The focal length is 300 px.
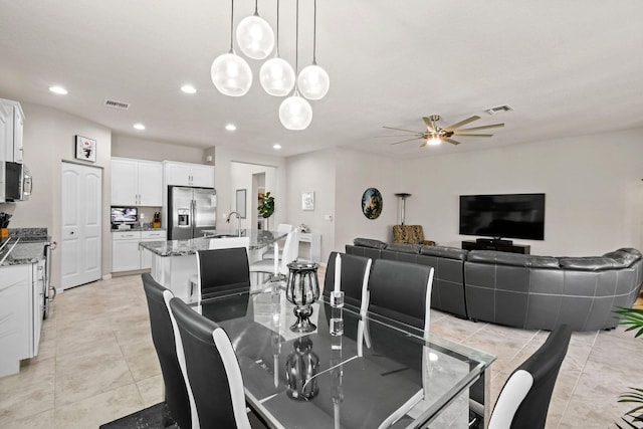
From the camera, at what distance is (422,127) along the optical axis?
16.4 feet

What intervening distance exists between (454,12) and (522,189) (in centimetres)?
515

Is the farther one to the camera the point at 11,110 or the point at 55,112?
the point at 55,112

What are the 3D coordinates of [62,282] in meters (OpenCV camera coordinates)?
(-3.85, 1.02, 4.51)

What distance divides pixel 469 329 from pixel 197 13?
3.83 metres

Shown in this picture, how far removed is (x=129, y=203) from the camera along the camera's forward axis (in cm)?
567

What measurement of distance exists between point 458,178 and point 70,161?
24.4 ft

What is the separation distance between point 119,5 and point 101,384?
2725mm

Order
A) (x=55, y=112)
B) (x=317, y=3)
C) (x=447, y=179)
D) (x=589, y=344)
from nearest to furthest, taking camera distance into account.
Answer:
(x=317, y=3), (x=589, y=344), (x=55, y=112), (x=447, y=179)

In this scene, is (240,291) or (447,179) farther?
(447,179)

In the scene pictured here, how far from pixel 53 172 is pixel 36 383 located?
3.35m

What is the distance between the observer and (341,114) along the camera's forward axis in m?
4.38

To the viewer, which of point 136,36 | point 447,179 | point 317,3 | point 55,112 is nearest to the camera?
point 317,3

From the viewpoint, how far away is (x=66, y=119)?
4.52 meters

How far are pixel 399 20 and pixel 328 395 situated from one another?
246 centimetres

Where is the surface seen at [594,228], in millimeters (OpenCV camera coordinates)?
(4804, 248, 5340)

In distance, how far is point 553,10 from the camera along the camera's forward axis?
6.91 feet

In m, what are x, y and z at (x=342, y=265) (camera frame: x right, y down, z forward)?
(0.16, 0.41, 2.41)

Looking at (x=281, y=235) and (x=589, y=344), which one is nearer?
(x=589, y=344)

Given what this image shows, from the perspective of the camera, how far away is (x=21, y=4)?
212 centimetres

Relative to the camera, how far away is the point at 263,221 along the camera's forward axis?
9.20 meters

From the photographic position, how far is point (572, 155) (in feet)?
18.2

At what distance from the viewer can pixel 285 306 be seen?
6.79 ft
